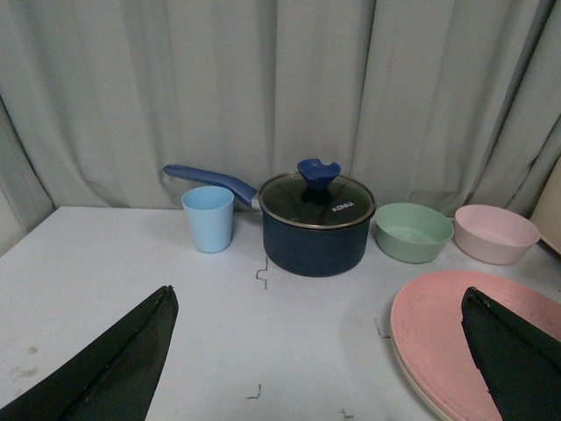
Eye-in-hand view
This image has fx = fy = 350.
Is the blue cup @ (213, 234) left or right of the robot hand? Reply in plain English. Relative to the end effector, the blue cup @ (213, 234) falls on the left.
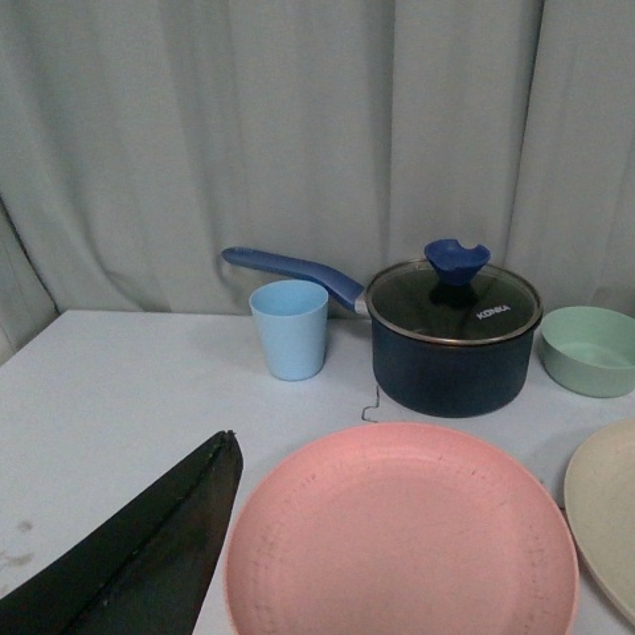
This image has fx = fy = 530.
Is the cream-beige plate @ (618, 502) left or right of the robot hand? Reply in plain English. Relative to the end effector, the cream-beige plate @ (618, 502) falls on the right.
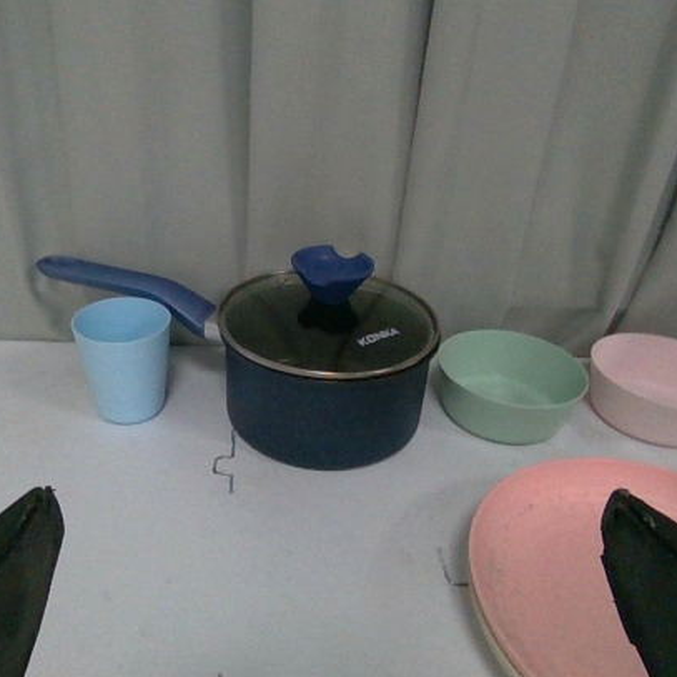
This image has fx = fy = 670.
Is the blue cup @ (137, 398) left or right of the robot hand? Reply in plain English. Relative to the end effector, the blue cup @ (137, 398) falls on the left.
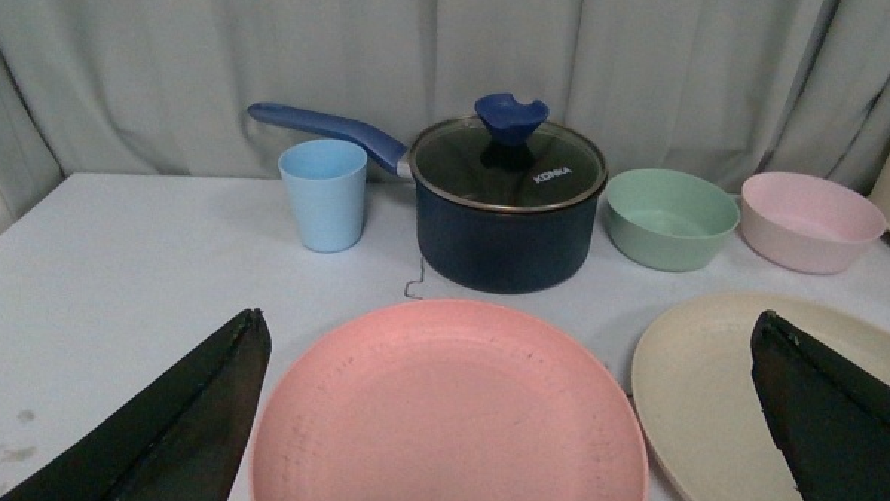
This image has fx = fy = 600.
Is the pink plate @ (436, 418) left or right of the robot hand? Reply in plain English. Relative to the end effector, the pink plate @ (436, 418) falls on the left.
